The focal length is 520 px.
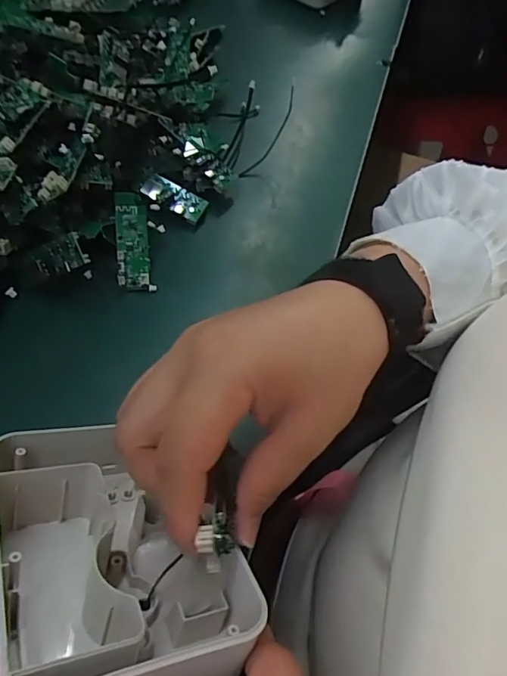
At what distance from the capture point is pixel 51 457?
25.7cm

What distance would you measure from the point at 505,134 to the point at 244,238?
0.93 m

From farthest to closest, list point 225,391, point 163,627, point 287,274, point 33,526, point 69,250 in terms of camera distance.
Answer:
1. point 287,274
2. point 69,250
3. point 33,526
4. point 163,627
5. point 225,391

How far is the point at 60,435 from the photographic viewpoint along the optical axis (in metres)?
0.26

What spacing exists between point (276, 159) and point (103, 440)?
0.30 m

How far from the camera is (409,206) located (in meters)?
0.31

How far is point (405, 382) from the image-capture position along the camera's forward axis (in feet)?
0.88

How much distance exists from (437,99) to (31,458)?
102.2 cm

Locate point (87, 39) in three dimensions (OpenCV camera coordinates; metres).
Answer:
(-0.145, -0.261, 0.451)

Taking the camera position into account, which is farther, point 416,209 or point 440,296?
point 416,209

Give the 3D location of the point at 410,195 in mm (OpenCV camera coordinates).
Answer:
(94, -86, 309)

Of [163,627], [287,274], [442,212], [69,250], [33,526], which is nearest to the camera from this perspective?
[163,627]

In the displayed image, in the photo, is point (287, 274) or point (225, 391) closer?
point (225, 391)

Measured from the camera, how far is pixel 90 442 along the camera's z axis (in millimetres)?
267

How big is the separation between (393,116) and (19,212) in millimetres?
866

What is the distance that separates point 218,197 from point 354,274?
9.18 inches

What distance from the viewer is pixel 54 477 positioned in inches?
9.55

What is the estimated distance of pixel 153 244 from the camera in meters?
0.40

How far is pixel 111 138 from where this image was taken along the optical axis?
38.8 centimetres

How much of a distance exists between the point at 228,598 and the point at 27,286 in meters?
0.25

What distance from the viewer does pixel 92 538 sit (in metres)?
0.25

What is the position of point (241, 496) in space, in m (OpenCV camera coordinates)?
(-0.005, 0.069, 0.224)

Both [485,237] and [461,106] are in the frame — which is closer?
[485,237]
